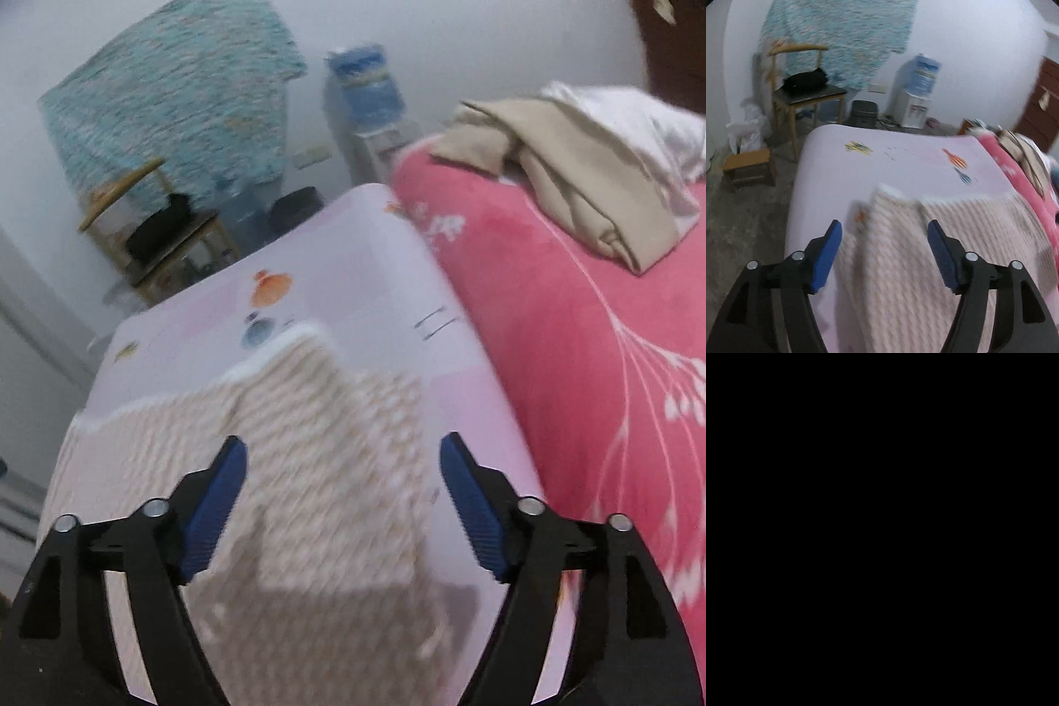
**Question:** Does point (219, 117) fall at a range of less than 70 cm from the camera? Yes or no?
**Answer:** No.

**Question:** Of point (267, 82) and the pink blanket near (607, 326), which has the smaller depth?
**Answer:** pink blanket near (607, 326)

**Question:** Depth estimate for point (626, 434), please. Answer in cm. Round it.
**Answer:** 14

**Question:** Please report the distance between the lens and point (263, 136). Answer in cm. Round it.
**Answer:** 128

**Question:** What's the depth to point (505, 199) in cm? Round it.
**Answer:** 28

